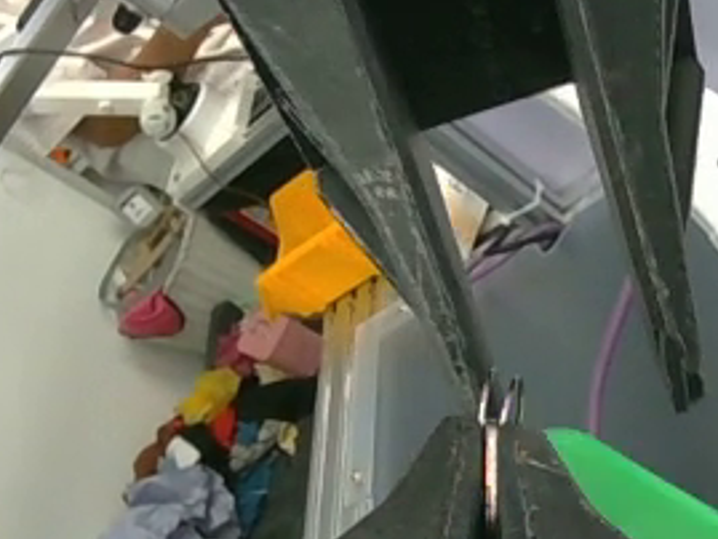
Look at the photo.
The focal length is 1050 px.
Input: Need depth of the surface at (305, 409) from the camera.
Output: Estimated at 2.59 m.
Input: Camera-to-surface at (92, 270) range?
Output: Close to 3.02 m.
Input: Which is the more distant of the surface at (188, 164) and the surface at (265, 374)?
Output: The farther one is the surface at (265, 374).
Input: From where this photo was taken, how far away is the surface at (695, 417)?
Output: That's 0.65 m.
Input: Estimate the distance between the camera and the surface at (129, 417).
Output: Somewhere near 2.81 m.
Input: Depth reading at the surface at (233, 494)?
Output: About 2.55 m.
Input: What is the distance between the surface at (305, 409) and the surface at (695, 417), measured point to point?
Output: ~1.98 m
